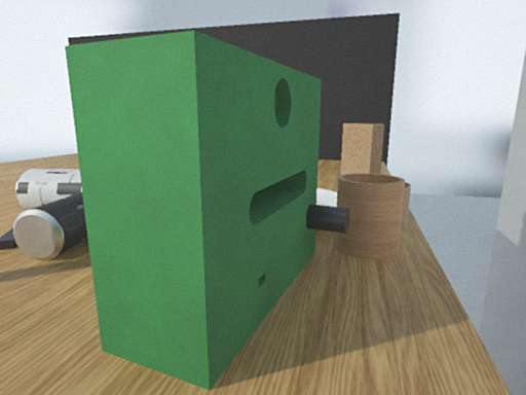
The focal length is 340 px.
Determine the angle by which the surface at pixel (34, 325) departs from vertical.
Around 90 degrees
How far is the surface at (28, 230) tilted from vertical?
Around 0 degrees
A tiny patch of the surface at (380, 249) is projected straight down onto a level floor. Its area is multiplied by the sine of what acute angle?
Around 0 degrees
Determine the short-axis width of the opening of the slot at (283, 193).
Around 0.021 metres
